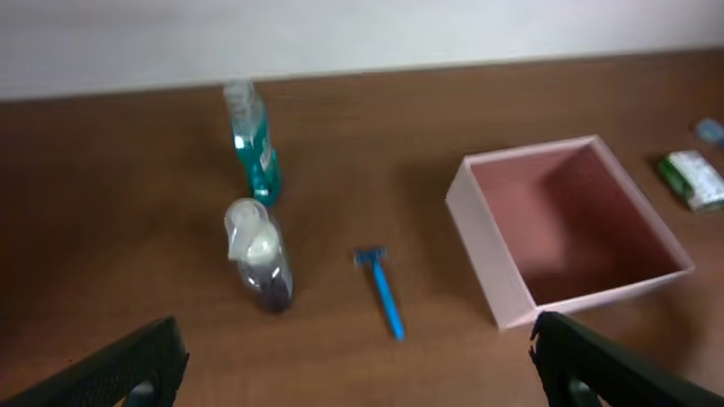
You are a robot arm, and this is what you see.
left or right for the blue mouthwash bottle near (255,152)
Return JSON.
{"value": "left"}
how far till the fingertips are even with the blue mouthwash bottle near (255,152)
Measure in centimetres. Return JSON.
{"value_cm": 32.5}
